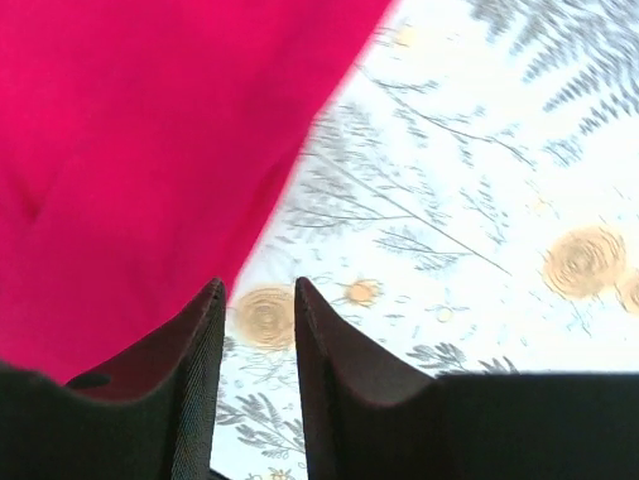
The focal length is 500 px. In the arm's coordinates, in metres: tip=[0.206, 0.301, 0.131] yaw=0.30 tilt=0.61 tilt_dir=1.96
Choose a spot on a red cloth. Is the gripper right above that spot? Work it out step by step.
Red cloth: at (115, 80)
Spot straight below the gripper: (275, 207)
Gap right in the image ≈ -0.079 m
Gap up in the image ≈ 0.063 m
Image right, in the arm's axes = (cos(yaw), sin(yaw)) = (cos(0.30), sin(0.30)) = (0.955, 0.296)
Image up, in the arm's axes = (-sin(yaw), cos(yaw)) = (-0.296, 0.955)
Move = gap right · image right + gap up · image up = -0.079 · (0.955, 0.296) + 0.063 · (-0.296, 0.955) = (-0.094, 0.037) m
New position = tip + move = (0.206, 0.301) + (-0.094, 0.037) = (0.112, 0.338) m
Distance to move = √((-0.094)² + 0.037²) = 0.101 m
Lined up (within 0.02 m)? 0.101 ≥ 0.02, so no
